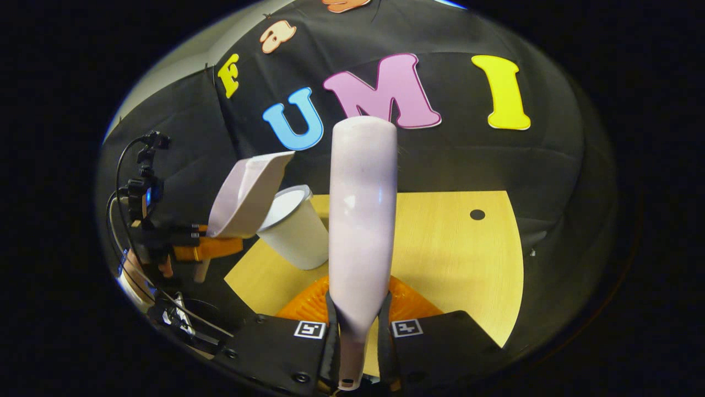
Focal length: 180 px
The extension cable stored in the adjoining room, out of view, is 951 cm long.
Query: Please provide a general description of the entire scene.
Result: A wide-angle view shows a gripper holding a long, pale, smooth object above a light-coloured table, with a white container nearby and another device holding a pale scoop-shaped item on the left. Behind the table hangs a dark cloth decorated with large, colourful letters. The edges of the picture fade to black.
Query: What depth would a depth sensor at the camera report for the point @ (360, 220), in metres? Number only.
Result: 0.089
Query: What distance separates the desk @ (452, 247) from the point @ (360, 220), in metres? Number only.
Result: 0.445
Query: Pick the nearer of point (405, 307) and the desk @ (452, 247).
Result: point (405, 307)
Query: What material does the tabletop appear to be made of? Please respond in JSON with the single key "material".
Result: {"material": "wood or wood-effect laminate"}
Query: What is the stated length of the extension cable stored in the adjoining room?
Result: 951 cm
